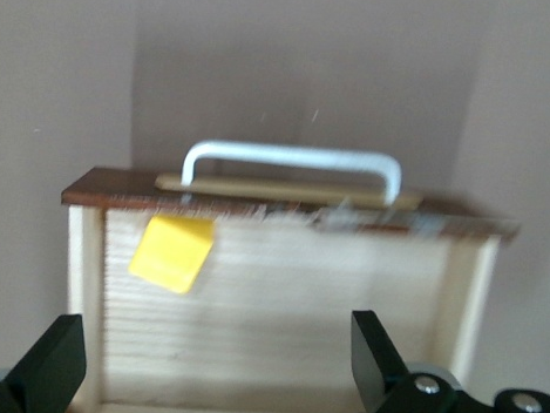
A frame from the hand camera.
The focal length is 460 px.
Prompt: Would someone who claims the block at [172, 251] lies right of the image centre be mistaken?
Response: yes

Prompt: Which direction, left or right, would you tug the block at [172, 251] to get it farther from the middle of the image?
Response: left

